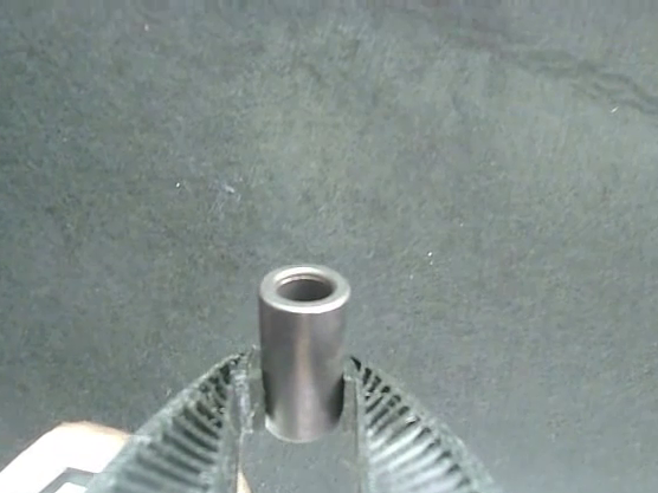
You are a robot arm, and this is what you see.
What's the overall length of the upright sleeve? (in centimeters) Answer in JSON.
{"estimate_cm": 4.2}

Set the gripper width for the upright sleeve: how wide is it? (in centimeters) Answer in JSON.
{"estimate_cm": 1.8}

